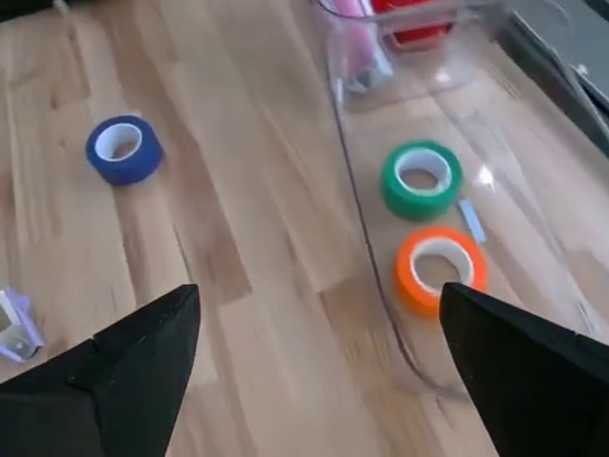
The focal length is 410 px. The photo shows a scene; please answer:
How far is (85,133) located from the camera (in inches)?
15.64

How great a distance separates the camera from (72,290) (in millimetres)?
323

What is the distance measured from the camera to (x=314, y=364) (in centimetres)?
28.9

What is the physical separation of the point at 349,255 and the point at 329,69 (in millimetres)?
207

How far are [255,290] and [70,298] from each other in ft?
0.490

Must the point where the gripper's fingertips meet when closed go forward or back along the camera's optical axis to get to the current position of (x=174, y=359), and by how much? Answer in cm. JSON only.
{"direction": "back", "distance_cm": 2.3}

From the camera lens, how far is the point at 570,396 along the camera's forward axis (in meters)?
0.067

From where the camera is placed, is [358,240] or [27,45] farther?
[27,45]

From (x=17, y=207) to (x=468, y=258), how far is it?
385 mm

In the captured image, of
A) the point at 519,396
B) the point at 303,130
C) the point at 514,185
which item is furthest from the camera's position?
the point at 303,130

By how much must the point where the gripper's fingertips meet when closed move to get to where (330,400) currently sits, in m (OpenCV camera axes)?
(0.011, 0.098, 0.169)

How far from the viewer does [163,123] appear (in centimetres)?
39.8

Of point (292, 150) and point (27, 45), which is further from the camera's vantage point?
point (27, 45)

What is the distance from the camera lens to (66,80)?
43.3 centimetres

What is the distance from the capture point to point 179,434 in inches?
10.71

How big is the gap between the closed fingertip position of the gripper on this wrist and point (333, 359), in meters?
0.196

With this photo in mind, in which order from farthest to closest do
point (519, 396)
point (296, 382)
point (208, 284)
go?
point (208, 284)
point (296, 382)
point (519, 396)

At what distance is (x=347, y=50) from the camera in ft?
1.182

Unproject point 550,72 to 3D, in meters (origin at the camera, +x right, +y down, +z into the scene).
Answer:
(0.229, -0.146, 0.392)

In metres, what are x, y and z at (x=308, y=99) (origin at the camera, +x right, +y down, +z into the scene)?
(0.004, -0.126, 0.402)

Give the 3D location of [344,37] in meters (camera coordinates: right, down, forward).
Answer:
(0.034, -0.166, 0.357)

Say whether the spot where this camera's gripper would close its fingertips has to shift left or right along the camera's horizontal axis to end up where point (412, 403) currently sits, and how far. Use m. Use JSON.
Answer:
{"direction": "right", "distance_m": 0.066}

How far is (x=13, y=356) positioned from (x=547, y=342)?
341mm

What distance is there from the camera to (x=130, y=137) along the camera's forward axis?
378mm

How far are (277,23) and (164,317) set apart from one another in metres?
0.449

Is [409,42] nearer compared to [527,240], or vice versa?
[527,240]

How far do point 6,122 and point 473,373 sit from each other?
0.490 m
